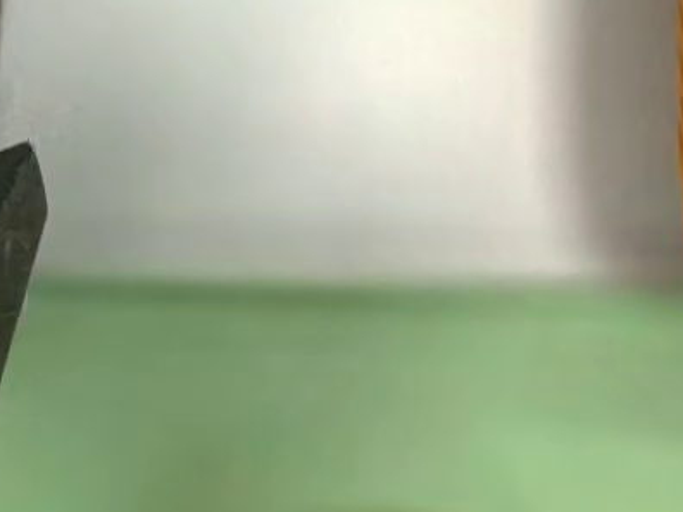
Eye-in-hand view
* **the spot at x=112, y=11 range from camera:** 41cm
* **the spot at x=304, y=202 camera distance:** 38cm
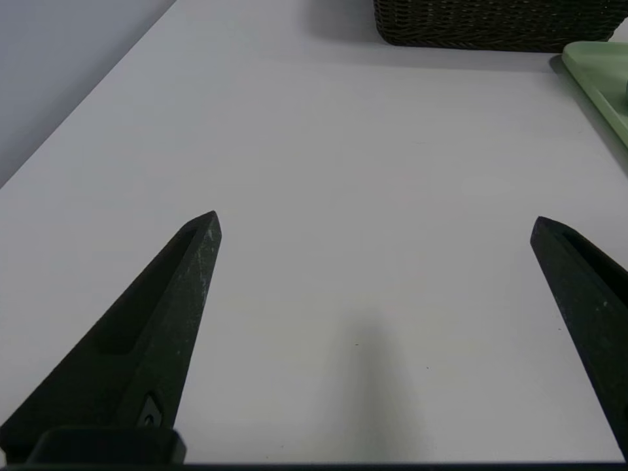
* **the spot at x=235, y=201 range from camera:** 27cm
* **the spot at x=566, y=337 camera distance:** 19cm
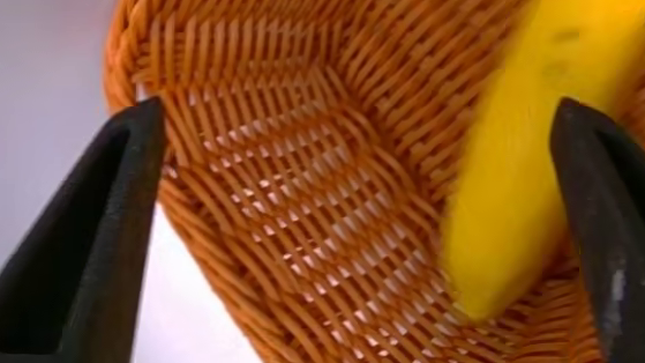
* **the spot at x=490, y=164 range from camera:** 21cm
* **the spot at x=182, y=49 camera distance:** 26cm
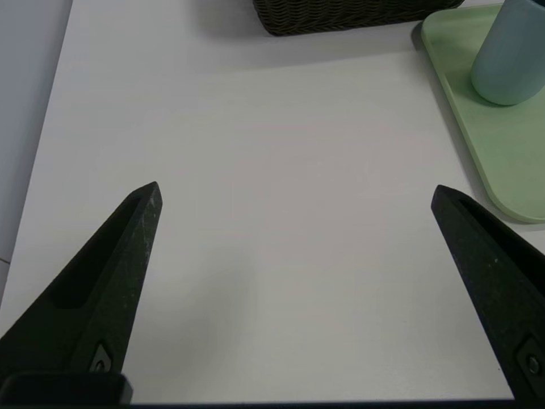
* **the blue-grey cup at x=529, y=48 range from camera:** 30cm
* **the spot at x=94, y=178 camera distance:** 36cm
